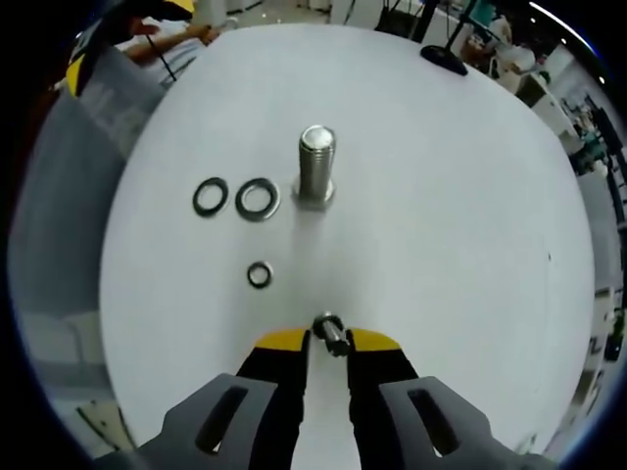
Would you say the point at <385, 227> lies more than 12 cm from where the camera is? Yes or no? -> yes
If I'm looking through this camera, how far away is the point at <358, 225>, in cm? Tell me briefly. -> Estimated at 15.3 cm.
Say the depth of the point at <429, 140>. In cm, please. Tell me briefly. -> About 18.1 cm.
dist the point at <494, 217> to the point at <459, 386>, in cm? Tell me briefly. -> I get 17.7 cm.
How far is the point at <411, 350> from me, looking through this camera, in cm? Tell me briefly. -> That's 13.4 cm.
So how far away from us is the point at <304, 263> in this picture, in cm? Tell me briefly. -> Approximately 14.4 cm.
